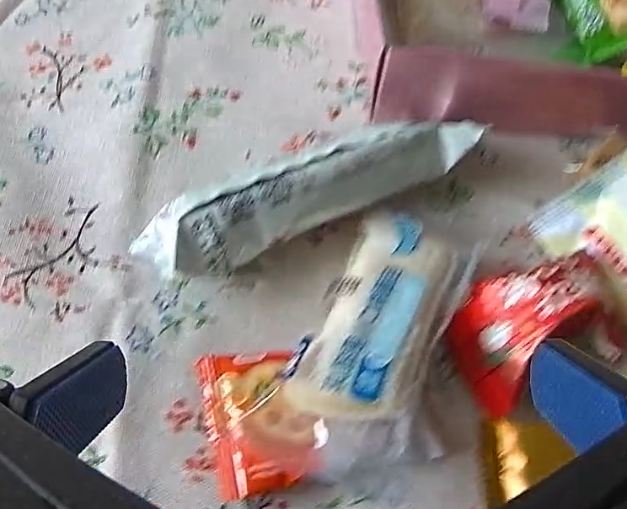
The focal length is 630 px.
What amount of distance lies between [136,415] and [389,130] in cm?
14.6

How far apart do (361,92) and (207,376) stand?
0.16 m

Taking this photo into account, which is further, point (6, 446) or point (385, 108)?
point (385, 108)

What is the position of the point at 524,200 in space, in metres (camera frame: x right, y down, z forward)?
(0.093, -0.023, 0.264)

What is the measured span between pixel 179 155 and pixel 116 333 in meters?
0.09

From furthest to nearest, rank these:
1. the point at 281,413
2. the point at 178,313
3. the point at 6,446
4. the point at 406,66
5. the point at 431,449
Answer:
the point at 406,66 → the point at 178,313 → the point at 431,449 → the point at 281,413 → the point at 6,446

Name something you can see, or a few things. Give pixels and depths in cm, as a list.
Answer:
- long silver packet (300, 196): 22.5 cm
- blue-and-white packet (384, 327): 19.3 cm
- pink box (578, 104): 26.9 cm
- orange packet (258, 424): 18.3 cm

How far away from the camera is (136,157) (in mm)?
262

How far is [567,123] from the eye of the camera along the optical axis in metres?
0.28

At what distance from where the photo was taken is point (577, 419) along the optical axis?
0.11 meters

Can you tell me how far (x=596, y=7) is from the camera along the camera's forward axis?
301 mm

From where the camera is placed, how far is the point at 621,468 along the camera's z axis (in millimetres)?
68

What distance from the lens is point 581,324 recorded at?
202 mm

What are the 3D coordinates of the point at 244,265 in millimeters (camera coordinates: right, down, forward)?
(-26, 4, 237)

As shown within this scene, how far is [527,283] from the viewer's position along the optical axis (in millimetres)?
208

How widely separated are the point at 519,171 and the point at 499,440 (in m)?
0.13

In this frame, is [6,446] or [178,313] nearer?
[6,446]

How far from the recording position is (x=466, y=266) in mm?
241
